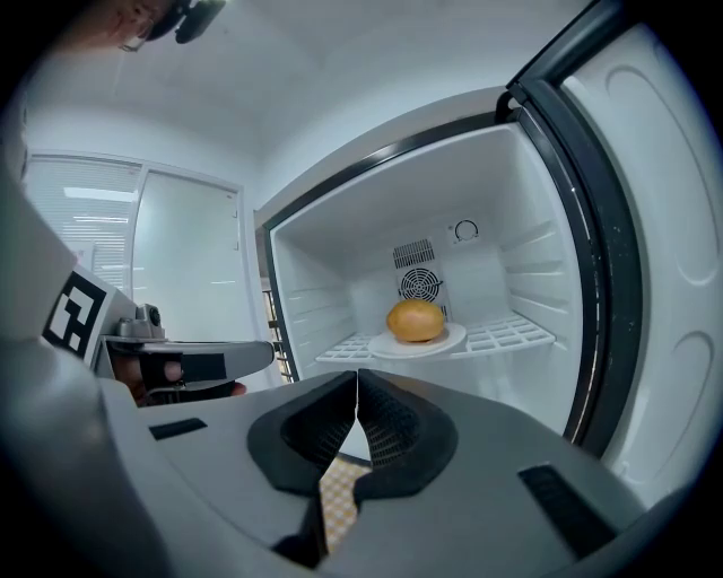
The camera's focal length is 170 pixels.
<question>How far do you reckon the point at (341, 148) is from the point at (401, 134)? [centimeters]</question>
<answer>about 46.9 centimetres</answer>
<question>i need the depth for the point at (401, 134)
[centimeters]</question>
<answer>about 102.1 centimetres</answer>
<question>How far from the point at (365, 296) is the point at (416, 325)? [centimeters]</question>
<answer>about 20.7 centimetres</answer>
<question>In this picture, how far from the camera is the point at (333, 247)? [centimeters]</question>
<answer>about 38.3 centimetres</answer>
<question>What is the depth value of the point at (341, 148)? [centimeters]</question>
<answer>about 110.3 centimetres</answer>
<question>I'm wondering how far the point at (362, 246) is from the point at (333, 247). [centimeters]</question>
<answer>about 7.3 centimetres</answer>
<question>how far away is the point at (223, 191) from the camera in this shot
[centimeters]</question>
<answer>about 133.5 centimetres</answer>
